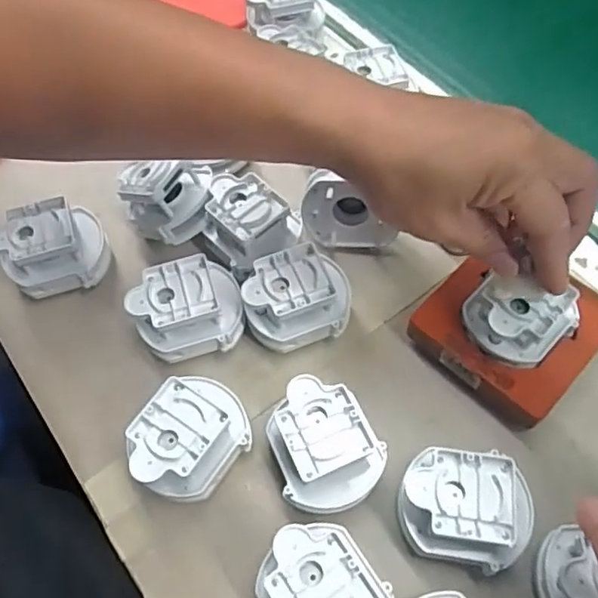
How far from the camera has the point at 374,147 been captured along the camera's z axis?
27.2cm

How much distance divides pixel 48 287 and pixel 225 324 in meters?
0.13

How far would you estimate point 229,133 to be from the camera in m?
0.30

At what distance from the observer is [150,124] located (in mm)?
297

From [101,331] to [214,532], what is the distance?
0.16m

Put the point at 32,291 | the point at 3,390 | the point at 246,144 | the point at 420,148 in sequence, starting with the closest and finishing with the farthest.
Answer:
1. the point at 420,148
2. the point at 246,144
3. the point at 32,291
4. the point at 3,390

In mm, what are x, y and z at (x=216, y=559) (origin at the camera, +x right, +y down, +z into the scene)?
(-48, 153, 347)

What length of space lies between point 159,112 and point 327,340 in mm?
184

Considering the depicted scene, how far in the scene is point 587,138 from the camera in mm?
924

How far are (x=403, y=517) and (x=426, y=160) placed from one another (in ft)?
0.63

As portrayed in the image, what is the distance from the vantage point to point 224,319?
383 millimetres

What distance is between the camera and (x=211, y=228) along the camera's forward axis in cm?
42.6

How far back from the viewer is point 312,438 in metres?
0.33

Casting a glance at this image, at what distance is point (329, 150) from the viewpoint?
285mm

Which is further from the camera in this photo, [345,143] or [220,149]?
[220,149]

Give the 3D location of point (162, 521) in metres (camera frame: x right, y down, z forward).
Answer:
(-0.082, 0.134, 0.356)

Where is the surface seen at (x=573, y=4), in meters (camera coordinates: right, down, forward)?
(0.364, -0.391, 0.785)

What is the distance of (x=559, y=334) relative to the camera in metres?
0.37

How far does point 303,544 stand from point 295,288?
151 mm

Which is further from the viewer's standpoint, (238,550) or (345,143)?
(238,550)

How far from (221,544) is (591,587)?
0.649 feet

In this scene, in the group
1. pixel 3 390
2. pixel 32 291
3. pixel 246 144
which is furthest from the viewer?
pixel 3 390

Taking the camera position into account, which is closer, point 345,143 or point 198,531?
point 345,143
